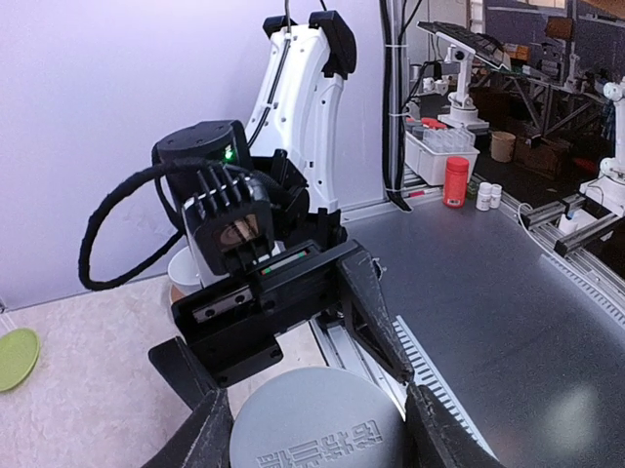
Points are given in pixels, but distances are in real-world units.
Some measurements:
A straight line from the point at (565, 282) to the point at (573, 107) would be 3227 mm long.
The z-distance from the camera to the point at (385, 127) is 698 mm.
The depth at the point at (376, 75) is 639 mm.
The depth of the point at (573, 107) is 2560 mm.
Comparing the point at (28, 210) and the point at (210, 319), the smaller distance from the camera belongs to the point at (210, 319).
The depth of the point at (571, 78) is 2212 mm.
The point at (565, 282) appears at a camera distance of 506 mm.
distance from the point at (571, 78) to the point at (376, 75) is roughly 2851 mm
